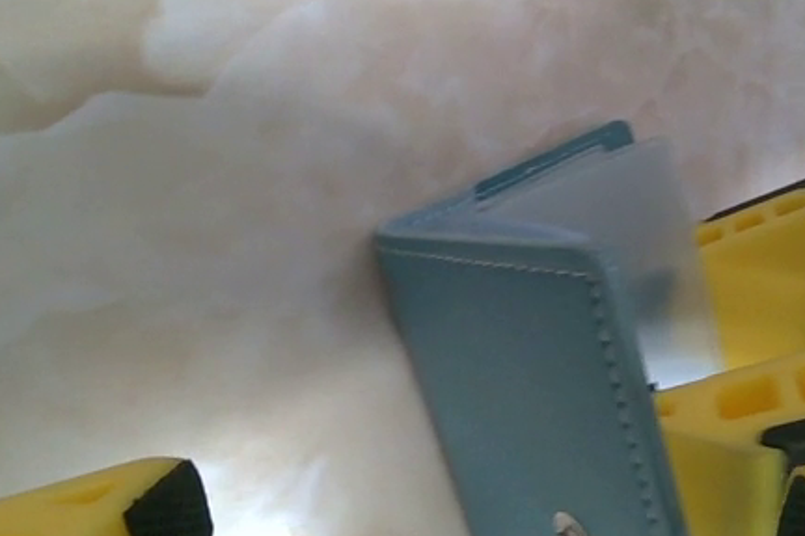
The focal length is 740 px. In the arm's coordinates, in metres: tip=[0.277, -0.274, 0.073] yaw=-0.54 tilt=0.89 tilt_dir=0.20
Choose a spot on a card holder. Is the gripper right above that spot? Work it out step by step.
Card holder: pixel (545, 430)
Where the gripper would land: (277, 435)
Offset right in the image ≈ 0.027 m
Offset up in the image ≈ 0.004 m
Image right, in the arm's axes = (cos(yaw), sin(yaw)) = (cos(-0.54), sin(-0.54)) = (0.858, -0.514)
Image up, in the arm's axes = (-sin(yaw), cos(yaw)) = (0.514, 0.858)
Move = offset right × image right + offset up × image up = 0.027 × (0.858, -0.514) + 0.004 × (0.514, 0.858) = (0.025, -0.010) m
New position = tip + move = (0.277, -0.274) + (0.025, -0.010) = (0.302, -0.284) m
Length of the move = √(0.025² + (-0.010)²) = 0.027 m
Lined up (within 0.02 m)? 0.027 ≥ 0.02, so no
